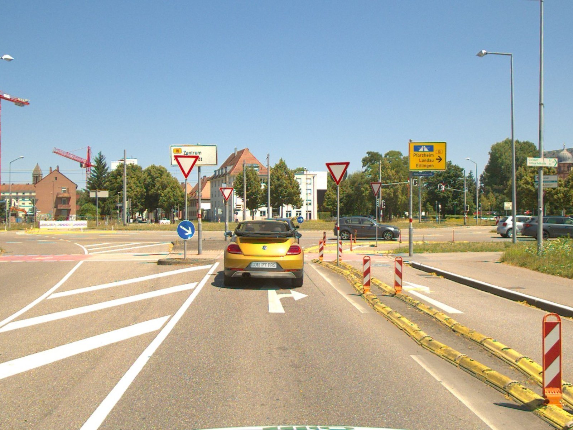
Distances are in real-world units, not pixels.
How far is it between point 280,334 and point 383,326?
1.60 m

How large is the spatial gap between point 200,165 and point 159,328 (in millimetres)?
11171

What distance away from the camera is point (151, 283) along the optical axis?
13.4 metres

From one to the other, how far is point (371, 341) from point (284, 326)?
147cm

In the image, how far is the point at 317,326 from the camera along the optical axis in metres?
8.22

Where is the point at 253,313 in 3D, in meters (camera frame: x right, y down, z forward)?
(-0.53, 1.50, 9.26)

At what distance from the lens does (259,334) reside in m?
7.79

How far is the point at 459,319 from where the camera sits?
9.06 m

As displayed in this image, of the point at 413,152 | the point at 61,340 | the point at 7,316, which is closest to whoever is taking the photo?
the point at 61,340

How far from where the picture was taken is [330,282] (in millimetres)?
13811

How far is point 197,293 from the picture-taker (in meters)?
11.7

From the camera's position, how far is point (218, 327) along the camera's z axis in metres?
8.11

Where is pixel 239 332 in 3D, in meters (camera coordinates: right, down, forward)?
(-0.64, 1.51, 7.84)

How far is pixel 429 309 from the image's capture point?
9709 mm

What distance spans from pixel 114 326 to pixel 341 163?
12.0m

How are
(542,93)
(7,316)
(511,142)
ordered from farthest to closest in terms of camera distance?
(511,142) > (542,93) > (7,316)

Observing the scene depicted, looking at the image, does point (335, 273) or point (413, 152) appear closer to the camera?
point (335, 273)

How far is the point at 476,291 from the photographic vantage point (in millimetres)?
12510

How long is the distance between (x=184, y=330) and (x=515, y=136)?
88.6 feet

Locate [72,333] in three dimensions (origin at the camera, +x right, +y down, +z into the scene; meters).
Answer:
(-2.84, 1.50, 7.64)

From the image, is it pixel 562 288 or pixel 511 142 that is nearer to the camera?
pixel 562 288

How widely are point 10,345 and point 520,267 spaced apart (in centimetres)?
1342

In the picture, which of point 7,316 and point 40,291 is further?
point 40,291
